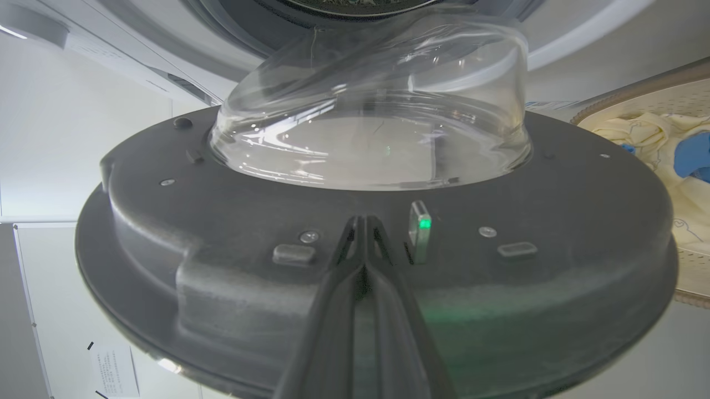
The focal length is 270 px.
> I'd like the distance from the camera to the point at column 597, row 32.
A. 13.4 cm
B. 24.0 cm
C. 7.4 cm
B
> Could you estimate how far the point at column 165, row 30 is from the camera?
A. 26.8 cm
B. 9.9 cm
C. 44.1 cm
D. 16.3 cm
A
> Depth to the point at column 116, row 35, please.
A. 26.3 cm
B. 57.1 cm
A
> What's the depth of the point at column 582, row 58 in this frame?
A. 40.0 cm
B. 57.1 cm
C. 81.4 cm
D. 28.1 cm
D
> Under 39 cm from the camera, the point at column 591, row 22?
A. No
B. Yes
B
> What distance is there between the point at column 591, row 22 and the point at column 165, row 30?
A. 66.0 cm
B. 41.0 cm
B
